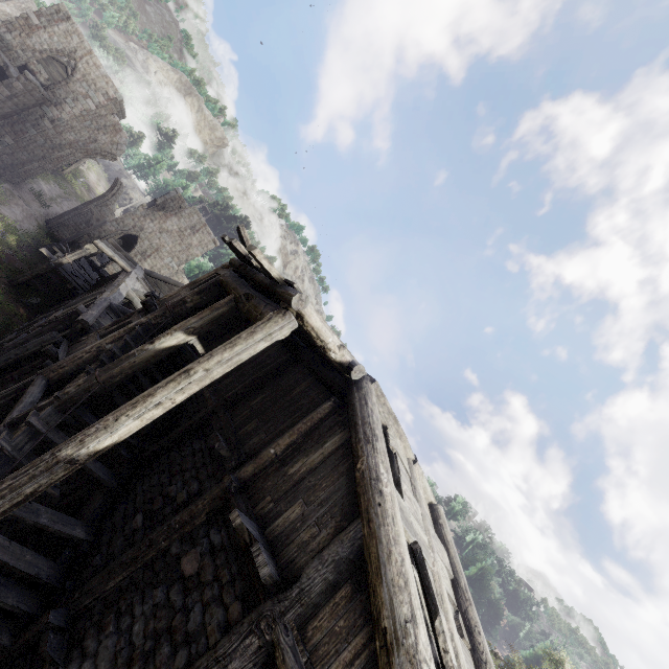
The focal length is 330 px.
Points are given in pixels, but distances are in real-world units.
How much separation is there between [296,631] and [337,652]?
491 mm

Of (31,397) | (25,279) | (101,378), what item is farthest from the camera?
(25,279)

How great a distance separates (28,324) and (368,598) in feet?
61.5

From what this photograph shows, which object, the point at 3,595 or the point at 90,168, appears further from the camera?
the point at 90,168

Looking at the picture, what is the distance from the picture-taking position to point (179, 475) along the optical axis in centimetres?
667

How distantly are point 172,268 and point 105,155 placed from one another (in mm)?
10099

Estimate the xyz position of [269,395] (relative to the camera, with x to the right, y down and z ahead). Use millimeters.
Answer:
(-1505, 1409, 7707)

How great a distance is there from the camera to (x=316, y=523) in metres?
4.77

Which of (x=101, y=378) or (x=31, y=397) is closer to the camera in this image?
(x=101, y=378)

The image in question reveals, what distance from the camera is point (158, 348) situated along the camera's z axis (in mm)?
6871

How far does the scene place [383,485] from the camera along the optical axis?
4738 mm

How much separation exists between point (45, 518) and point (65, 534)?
43 cm

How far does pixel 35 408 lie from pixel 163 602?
4284mm

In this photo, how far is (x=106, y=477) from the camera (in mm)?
6730

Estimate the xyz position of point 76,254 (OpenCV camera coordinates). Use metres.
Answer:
(-14.80, -4.59, 19.22)

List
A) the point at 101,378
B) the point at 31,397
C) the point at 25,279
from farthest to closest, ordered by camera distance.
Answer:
the point at 25,279 > the point at 31,397 > the point at 101,378

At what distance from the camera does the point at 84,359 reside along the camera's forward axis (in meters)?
8.23

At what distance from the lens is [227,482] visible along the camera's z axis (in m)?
5.46

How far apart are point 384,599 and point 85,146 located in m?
35.3

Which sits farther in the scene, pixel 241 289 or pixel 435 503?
pixel 435 503

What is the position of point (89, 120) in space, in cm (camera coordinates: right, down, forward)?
(-1926, -1680, 2628)

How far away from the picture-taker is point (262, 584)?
4.21m

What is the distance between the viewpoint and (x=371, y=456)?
5137 millimetres
